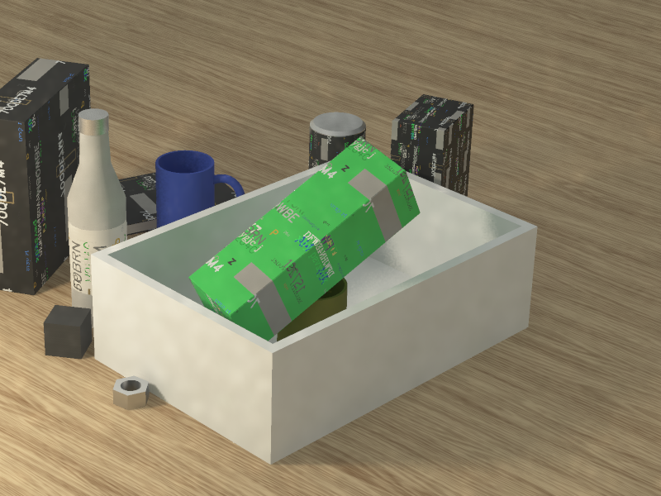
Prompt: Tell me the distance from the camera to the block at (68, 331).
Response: 174 cm

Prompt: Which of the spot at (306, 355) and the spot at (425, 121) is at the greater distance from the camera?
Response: The spot at (425, 121)

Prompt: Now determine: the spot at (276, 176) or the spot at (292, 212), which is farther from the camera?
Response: The spot at (276, 176)

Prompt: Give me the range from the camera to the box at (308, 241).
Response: 163 cm

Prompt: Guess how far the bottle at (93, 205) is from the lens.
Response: 174 cm

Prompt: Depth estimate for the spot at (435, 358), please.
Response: 173 cm

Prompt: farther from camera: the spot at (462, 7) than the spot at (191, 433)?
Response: Yes

